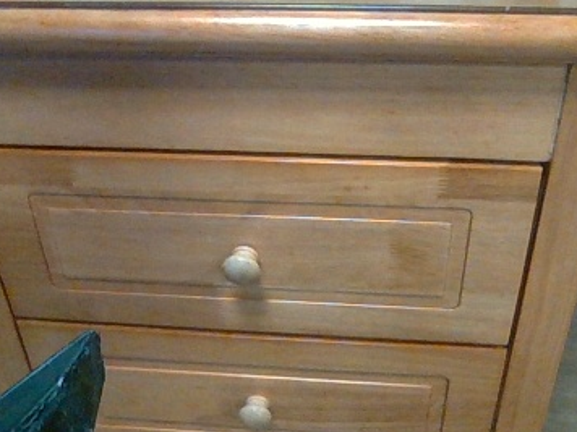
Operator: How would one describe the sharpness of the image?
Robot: Slightly soft and grainy
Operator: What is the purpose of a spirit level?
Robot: A spirit level is used to check whether a surface is horizontal or vertical.
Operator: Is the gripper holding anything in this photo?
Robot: No object is visibly held
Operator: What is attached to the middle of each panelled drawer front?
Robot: A round, pale knob
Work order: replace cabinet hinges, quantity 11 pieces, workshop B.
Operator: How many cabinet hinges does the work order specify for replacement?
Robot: 11 pieces
Operator: For alignment with the round wooden knob at (242, 264), is a left correction of the hand required? Return JSON.
Robot: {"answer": true}
